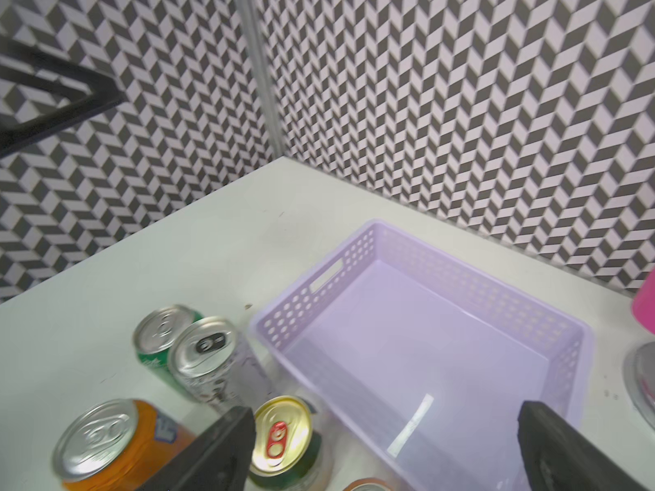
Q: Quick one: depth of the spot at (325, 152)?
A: 72.0 centimetres
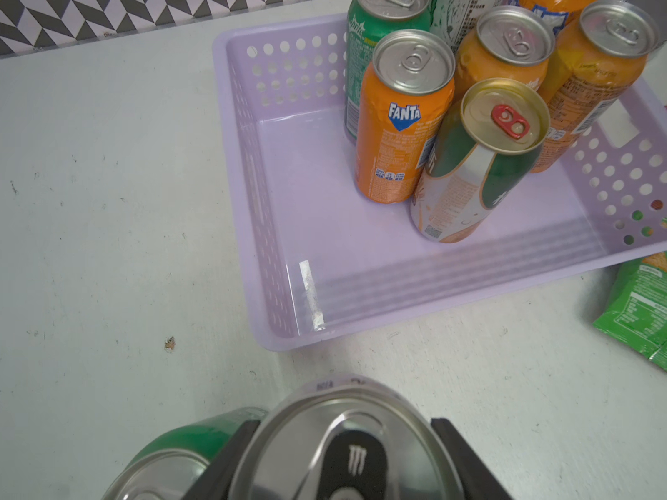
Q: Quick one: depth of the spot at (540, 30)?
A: 21.0 centimetres
